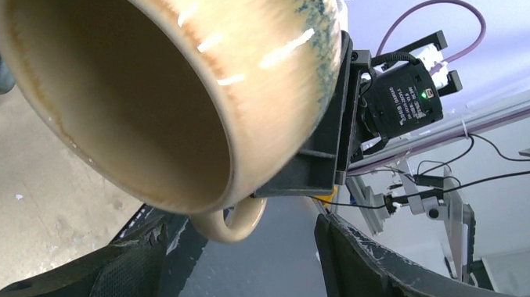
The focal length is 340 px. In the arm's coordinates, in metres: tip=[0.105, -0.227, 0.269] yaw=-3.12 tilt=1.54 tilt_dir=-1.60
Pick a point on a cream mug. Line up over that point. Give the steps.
Cream mug: pixel (199, 118)
Spot straight below the gripper: (237, 225)
Error right in the picture ≈ -0.043 m
Error up in the picture ≈ 0.025 m
Picture right, in the arm's axes = (cos(yaw), sin(yaw)) = (cos(-3.12), sin(-3.12)) = (-1.000, -0.022)
Picture up, in the arm's axes = (-sin(yaw), cos(yaw)) = (0.022, -1.000)
Move = error right × picture right + error up × picture up = -0.043 × (-1.000, -0.022) + 0.025 × (0.022, -1.000) = (0.044, -0.024) m
Goal = tip + move = (0.105, -0.227) + (0.044, -0.024) = (0.149, -0.251) m
Distance to move = √(0.044² + (-0.024)²) = 0.050 m
Lined up before moving (within 0.02 m)? 0.050 ≥ 0.02, so no
